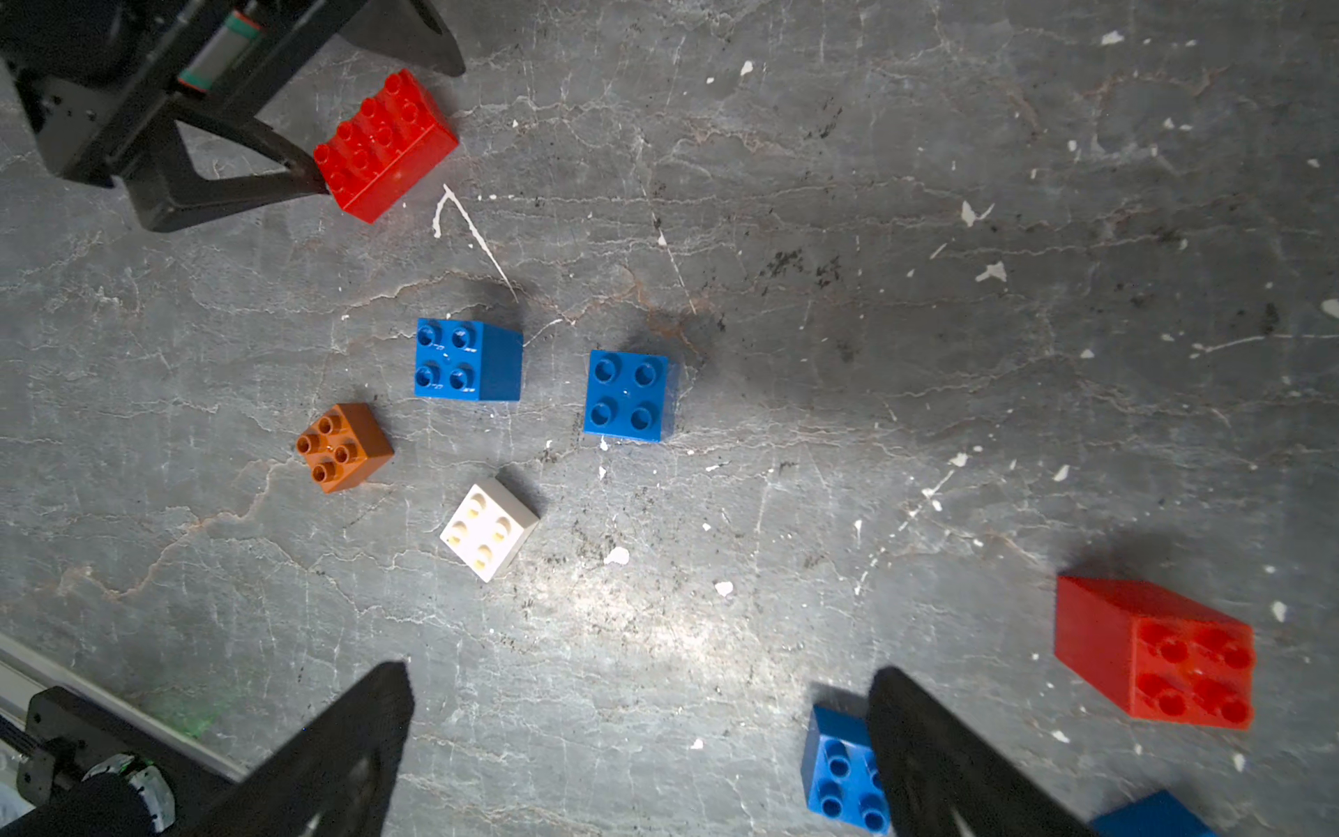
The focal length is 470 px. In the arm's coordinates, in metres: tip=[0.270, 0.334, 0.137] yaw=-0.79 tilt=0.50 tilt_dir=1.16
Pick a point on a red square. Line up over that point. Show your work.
Red square: at (1159, 651)
Where the gripper would land: (703, 537)
Error right in the image: about 0.148 m
Error up in the image: about -0.017 m
Image right, in the arm's axes = (cos(yaw), sin(yaw)) = (cos(-0.79), sin(-0.79)) = (0.704, -0.710)
Image up, in the arm's axes = (-sin(yaw), cos(yaw)) = (0.710, 0.704)
Move = error right * image right + error up * image up = 0.148 * (0.704, -0.710) + (-0.017) * (0.710, 0.704) = (0.092, -0.117) m
Target = tip + move = (0.270, 0.334) + (0.092, -0.117) = (0.362, 0.217) m
Distance to move = sqrt(0.092^2 + (-0.117)^2) = 0.149 m
Lined up before the move (within 0.02 m)? 0.149 >= 0.02, so no
